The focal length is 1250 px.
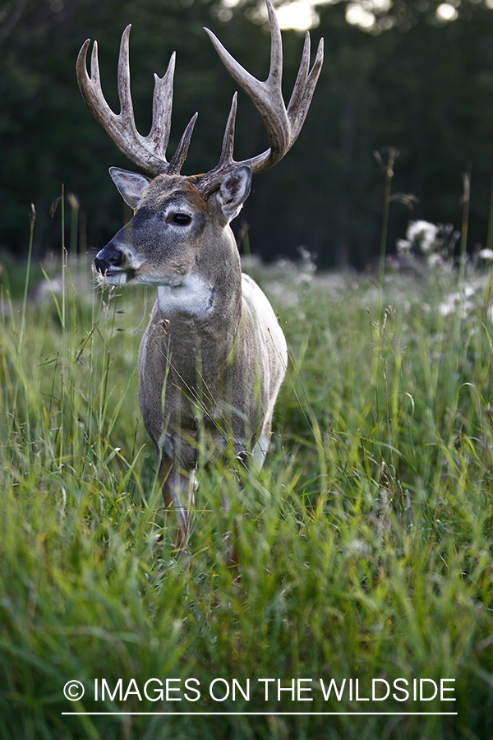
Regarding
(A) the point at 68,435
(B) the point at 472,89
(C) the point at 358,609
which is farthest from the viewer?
(B) the point at 472,89

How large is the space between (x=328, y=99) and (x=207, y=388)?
59.9m

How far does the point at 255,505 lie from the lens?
4.77 meters

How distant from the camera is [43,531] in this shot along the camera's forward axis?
142 inches

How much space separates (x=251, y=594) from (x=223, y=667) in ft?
0.84

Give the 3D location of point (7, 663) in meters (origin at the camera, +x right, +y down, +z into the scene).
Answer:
(-0.58, 0.72, 3.05)

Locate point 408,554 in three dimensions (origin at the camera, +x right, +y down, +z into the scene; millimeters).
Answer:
(489, 556, 3768)

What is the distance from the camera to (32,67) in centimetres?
5100

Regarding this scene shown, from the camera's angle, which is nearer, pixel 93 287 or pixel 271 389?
pixel 93 287

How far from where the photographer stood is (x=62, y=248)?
5.34 metres

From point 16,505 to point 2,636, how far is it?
0.86 metres

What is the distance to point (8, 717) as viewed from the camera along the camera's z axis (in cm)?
302

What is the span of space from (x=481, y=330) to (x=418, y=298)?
4.61 m

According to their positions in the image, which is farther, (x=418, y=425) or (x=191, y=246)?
(x=418, y=425)

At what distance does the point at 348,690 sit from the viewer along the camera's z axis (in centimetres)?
330

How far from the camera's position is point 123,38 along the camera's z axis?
6.90 meters

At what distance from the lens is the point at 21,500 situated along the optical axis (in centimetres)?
410

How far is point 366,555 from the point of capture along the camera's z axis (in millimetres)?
4047

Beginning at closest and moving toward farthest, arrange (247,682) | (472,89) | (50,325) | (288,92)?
1. (247,682)
2. (50,325)
3. (288,92)
4. (472,89)

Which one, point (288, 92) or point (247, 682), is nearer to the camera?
point (247, 682)

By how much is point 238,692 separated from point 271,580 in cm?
33

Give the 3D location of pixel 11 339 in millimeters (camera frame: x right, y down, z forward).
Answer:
(-1290, -169, 6848)

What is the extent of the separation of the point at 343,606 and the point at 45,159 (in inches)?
1957
